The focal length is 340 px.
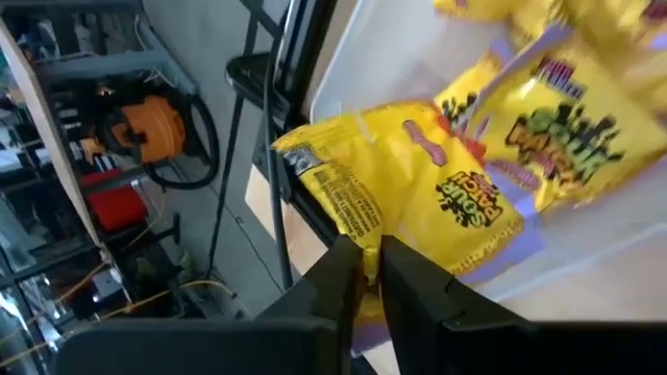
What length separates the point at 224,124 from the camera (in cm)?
217.8

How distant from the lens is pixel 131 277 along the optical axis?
3.469m

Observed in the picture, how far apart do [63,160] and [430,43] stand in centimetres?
252.3

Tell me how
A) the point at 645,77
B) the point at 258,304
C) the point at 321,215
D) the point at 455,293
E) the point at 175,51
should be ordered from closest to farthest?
the point at 455,293, the point at 645,77, the point at 321,215, the point at 175,51, the point at 258,304

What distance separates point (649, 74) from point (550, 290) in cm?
12.8

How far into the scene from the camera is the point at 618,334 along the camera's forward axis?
1.37 inches

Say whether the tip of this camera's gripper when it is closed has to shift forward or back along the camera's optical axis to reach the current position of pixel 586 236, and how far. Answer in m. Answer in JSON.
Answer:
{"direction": "forward", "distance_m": 0.057}

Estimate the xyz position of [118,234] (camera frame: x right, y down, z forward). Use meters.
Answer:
(-2.638, 0.534, 4.046)

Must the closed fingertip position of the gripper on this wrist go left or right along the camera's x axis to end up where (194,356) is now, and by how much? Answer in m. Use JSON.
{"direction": "left", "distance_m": 0.025}

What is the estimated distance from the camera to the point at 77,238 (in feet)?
12.958

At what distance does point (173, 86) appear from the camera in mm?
2467

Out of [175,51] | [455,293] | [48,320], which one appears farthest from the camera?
[48,320]

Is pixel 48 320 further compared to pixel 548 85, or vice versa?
pixel 48 320

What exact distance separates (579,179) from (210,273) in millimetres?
3892

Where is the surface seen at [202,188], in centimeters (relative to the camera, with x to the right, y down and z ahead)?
(-110.8, -2.3, 279.0)

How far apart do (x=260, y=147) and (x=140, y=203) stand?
4523mm

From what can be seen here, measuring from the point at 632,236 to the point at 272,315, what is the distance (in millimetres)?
174

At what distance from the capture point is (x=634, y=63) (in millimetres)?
105

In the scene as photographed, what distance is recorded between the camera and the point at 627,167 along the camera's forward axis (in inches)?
4.66

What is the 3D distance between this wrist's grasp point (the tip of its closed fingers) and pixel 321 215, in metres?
0.185

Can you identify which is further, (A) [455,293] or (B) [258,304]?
(B) [258,304]

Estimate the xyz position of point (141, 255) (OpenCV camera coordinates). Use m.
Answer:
(-2.215, 0.738, 3.800)

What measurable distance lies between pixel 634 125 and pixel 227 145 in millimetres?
2310

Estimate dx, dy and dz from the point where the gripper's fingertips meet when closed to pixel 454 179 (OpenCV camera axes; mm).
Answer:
(38, -24, 26)

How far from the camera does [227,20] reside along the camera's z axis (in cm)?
172.1

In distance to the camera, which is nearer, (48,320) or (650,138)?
(650,138)

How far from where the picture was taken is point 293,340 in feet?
0.115
